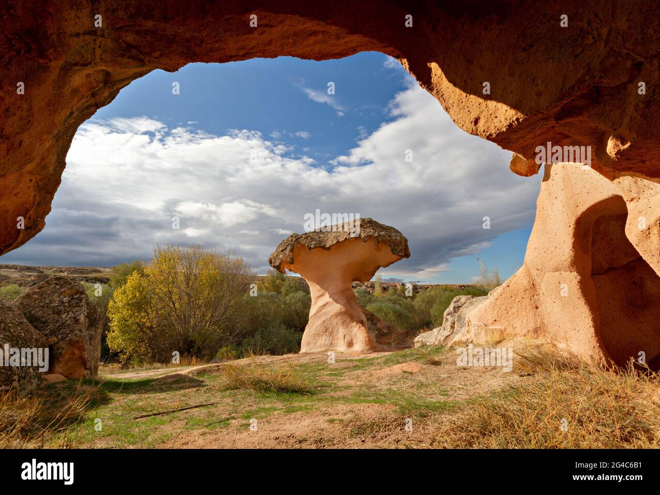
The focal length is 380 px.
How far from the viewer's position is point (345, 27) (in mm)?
2473

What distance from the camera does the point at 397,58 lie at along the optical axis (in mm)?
2877

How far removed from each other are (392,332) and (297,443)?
11.9 meters

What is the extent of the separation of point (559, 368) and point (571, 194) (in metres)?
2.54

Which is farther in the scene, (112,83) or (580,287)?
(580,287)

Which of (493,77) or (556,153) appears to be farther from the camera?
(556,153)

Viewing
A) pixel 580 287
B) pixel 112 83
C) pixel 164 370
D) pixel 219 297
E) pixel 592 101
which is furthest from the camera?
pixel 219 297

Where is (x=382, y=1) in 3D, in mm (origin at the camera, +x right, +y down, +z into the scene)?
(356, -1653, 2542)

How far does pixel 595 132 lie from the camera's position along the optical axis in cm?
261

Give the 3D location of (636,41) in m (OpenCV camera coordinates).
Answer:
(1.70, -1.14, 2.09)

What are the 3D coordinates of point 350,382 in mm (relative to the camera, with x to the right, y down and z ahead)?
(336, 2196, 6114)

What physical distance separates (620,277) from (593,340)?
1.84 metres

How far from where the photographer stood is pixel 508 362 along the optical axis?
5.83m

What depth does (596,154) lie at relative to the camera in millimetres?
2673

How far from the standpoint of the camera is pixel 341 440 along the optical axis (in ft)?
10.9

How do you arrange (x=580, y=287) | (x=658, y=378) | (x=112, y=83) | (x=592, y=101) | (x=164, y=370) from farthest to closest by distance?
(x=164, y=370) → (x=580, y=287) → (x=658, y=378) → (x=112, y=83) → (x=592, y=101)

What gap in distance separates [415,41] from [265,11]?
108 cm

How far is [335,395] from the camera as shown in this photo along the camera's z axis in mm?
5206

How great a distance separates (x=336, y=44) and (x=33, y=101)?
2.02 metres

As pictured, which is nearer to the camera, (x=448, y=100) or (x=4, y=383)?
(x=448, y=100)

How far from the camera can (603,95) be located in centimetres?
230

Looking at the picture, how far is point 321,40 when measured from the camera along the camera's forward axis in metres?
2.65

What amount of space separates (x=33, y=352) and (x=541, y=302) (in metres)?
8.58
